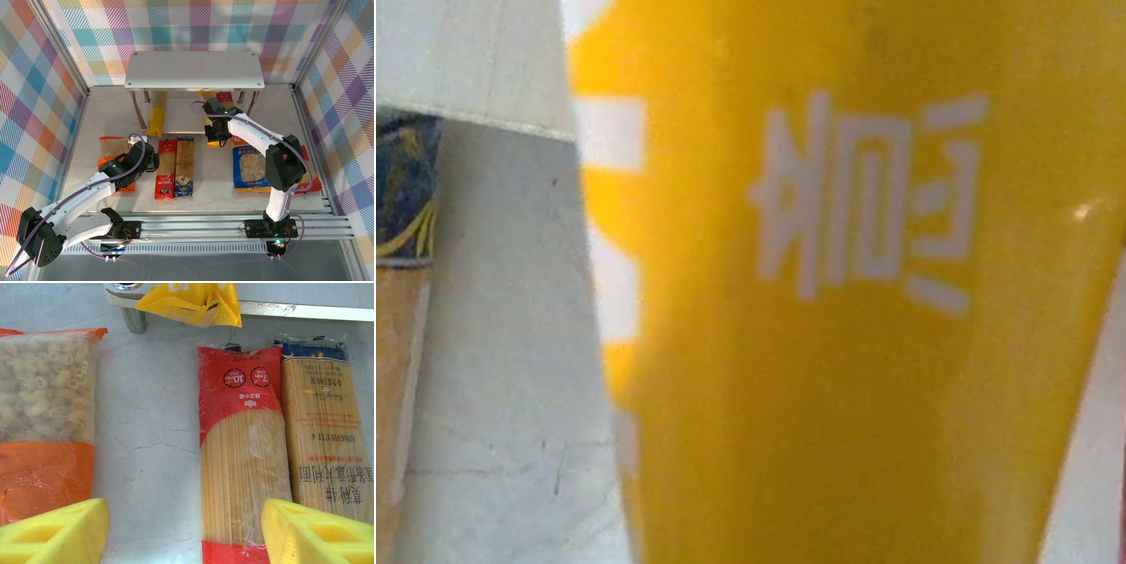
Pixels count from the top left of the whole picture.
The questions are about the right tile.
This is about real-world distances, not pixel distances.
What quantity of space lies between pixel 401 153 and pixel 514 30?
6.2 cm

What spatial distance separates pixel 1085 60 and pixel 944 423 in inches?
0.89

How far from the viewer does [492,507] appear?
0.625 ft

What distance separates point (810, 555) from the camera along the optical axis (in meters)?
0.050

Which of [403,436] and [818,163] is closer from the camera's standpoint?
[818,163]

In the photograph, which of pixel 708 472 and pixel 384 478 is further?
pixel 384 478

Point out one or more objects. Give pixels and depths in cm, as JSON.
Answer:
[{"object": "held yellow pack", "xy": [857, 213], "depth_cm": 4.6}]

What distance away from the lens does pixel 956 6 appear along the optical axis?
4.3 centimetres

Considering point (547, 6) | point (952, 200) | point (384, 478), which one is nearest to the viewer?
point (952, 200)

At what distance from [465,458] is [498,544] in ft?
0.072

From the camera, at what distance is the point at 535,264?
18.3cm

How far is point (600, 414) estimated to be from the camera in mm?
185

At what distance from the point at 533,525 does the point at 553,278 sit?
0.191 ft

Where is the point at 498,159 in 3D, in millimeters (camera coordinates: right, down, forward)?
(-55, -27, 181)

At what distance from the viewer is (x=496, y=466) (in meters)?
0.189

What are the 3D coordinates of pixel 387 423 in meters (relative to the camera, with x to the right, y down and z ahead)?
(-0.076, 0.030, 0.173)

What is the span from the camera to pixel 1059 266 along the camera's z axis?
47mm

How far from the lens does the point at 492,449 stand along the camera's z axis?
0.189 meters
